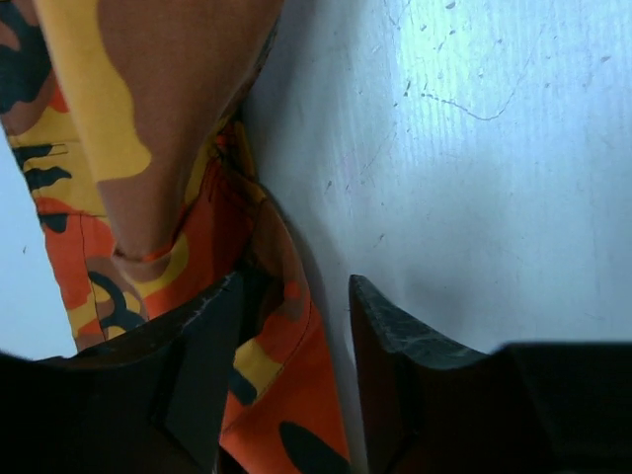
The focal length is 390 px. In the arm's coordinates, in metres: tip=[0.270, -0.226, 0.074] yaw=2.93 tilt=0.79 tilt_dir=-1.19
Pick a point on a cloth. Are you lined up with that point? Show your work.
Cloth: pixel (134, 160)
Going straight down, the gripper lands at: (351, 250)
Offset right in the image ≈ -0.061 m
Offset up in the image ≈ 0.046 m
Image right, in the arm's axes = (cos(yaw), sin(yaw)) = (cos(2.93), sin(2.93)) = (-0.978, 0.210)
Image up, in the arm's axes = (-sin(yaw), cos(yaw)) = (-0.210, -0.978)
Move = offset right × image right + offset up × image up = -0.061 × (-0.978, 0.210) + 0.046 × (-0.210, -0.978) = (0.050, -0.058) m
Target = tip + move = (0.270, -0.226) + (0.050, -0.058) = (0.320, -0.284) m
Length of the move = √(0.050² + (-0.058)²) = 0.077 m
Lined up (within 0.02 m)? 0.077 ≥ 0.02, so no
